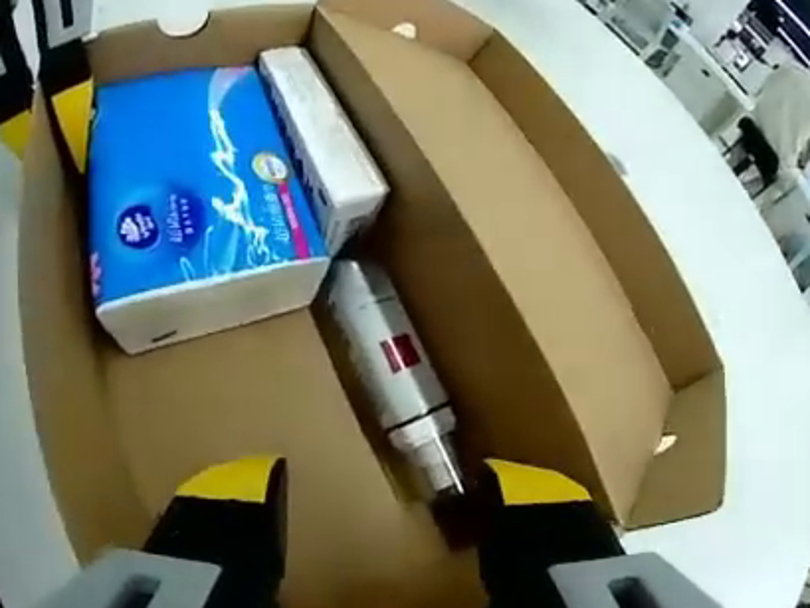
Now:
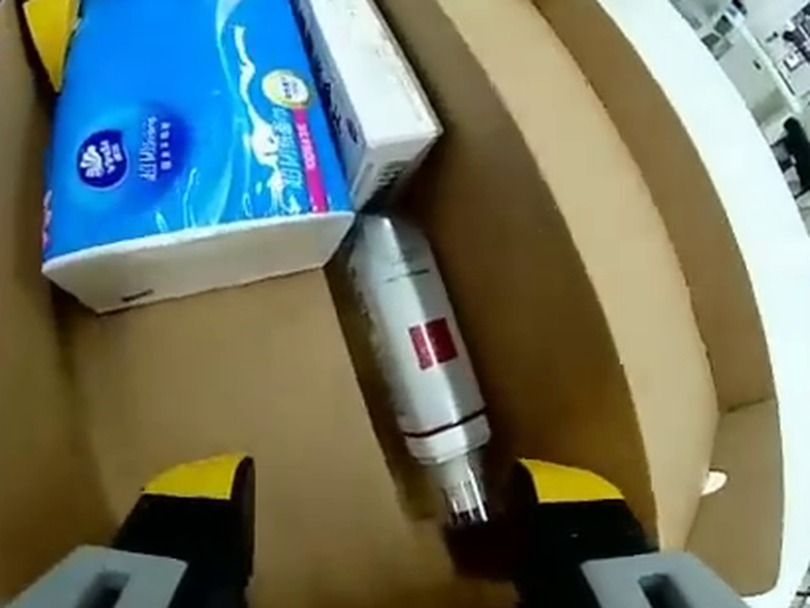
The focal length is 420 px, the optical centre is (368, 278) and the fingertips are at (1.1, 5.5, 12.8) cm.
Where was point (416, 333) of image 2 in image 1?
[386, 346]
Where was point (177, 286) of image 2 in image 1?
[196, 326]
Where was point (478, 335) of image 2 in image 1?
[436, 344]
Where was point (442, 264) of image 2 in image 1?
[402, 292]
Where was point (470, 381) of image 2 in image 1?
[433, 379]
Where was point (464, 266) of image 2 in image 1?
[419, 292]
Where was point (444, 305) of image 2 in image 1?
[406, 323]
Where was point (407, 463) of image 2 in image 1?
[391, 454]
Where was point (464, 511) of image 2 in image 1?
[444, 488]
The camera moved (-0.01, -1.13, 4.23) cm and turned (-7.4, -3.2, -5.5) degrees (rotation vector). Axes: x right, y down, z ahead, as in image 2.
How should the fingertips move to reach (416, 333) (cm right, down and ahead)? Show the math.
Same point in image 1: (386, 346)
Lens distortion: small
Corrected for the turn = (386, 346) rotated by (7.4, 3.2, 5.5) degrees = (405, 294)
Shift in y = 294 - 333 = -39 px
Pixels from centre = 294 - 278 = 16 px
Depth = (focal length * move down - pixels from centre * move ahead) / shift = (420 * (-1.13) - 16 * 4.23) / (-39) = (-474.6 - 67.68) / (-39) = -542.28 / (-39) = 13.9 cm
Right of the camera = (x - centre x) * depth / focal length = (416 - 368) * 13.9 / 420 = 1.6 cm
Down from the camera = (y - centre y) * depth / focal length = (333 - 278) * 13.9 / 420 = 1.8 cm
From the fingertips = (right, down, depth) - fingertips = (1.6, 1.8, 13.9) - (1.1, 5.5, 12.8) = (0.5, -3.7, 1.1) cm
Would the fingertips close on that exact spot? no
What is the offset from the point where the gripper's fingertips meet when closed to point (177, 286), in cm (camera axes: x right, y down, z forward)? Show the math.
Same point in image 1: (196, 326)
Lens distortion: small
Corrected for the turn = (196, 326) rotated by (7.4, 3.2, 5.5) degrees = (222, 256)
Shift in x = 222 - 177 = 45 px
Pixels from centre = 222 - 368 = -146 px
Depth = (focal length * move right - pixels from centre * move ahead) / shift = (420 * (-0.01) - (-146) * 4.23) / 45 = (-4.2 - (-617.58)) / 45 = 613.38 / 45 = 13.6 cm
Right of the camera ≈ -6.7 cm
Down from the camera ≈ 0.3 cm
From the fingertips = (right, down, depth) - fingertips = (-6.7, 0.3, 13.6) - (1.1, 5.5, 12.8) = (-7.8, -5.2, 0.8) cm
Would the fingertips close on that exact spot? no
